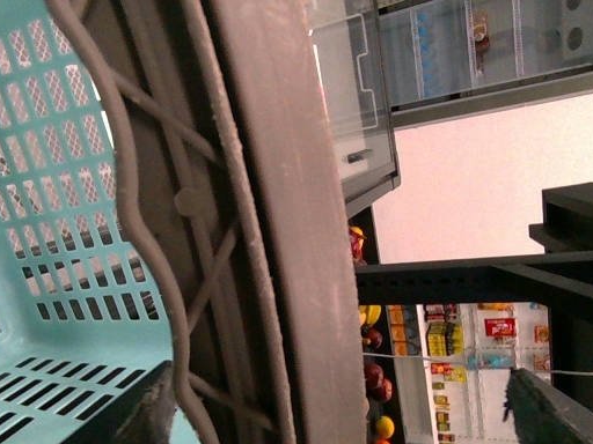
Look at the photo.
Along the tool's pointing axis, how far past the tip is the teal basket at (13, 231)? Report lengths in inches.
8.2

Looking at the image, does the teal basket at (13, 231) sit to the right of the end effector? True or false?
false

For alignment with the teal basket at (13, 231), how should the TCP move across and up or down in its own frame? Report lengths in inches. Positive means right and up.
(-8.0, -2.2)

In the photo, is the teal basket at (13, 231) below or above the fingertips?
above

